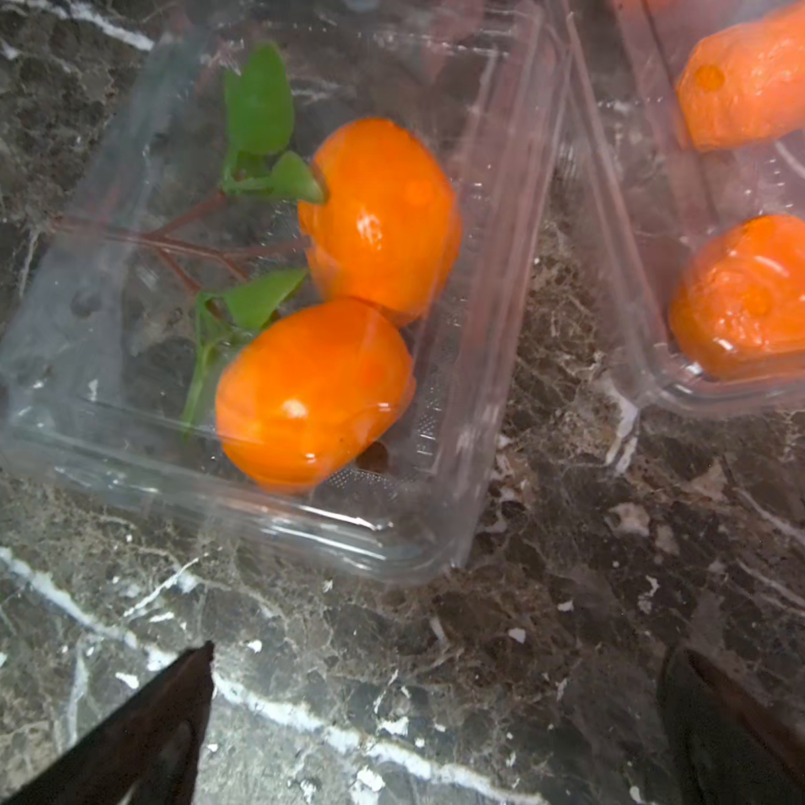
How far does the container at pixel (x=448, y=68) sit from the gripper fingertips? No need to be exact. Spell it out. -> two hundred fifty-three millimetres
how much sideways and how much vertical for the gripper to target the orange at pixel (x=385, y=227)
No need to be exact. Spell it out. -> left by eighteen millimetres; up by seventy-two millimetres
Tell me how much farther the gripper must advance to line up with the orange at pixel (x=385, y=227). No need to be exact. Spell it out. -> one hundred millimetres
